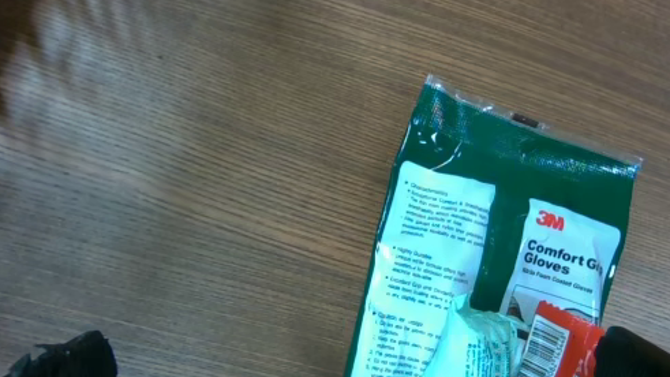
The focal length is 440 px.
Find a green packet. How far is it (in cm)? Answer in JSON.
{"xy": [502, 230], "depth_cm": 23.0}
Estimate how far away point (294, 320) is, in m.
0.224
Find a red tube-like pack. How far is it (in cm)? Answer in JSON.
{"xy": [557, 370], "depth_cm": 18.8}
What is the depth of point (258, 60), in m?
0.234
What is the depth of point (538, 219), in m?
0.233
